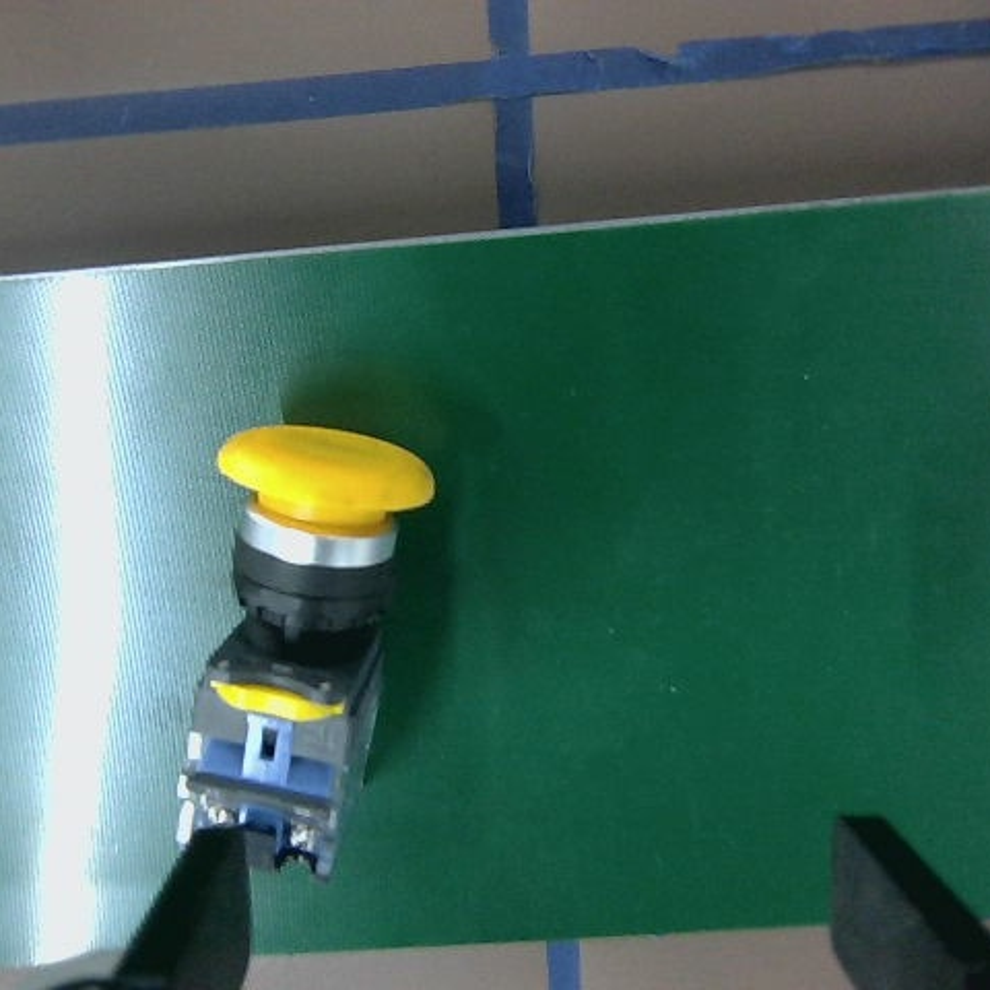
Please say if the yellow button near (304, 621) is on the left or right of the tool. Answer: left
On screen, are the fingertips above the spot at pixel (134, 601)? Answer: no
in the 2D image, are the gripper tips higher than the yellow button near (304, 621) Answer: no
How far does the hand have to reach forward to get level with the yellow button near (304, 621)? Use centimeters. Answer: 1.3
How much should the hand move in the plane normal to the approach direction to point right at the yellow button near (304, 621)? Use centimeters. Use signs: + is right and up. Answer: [-4.0, 3.5]
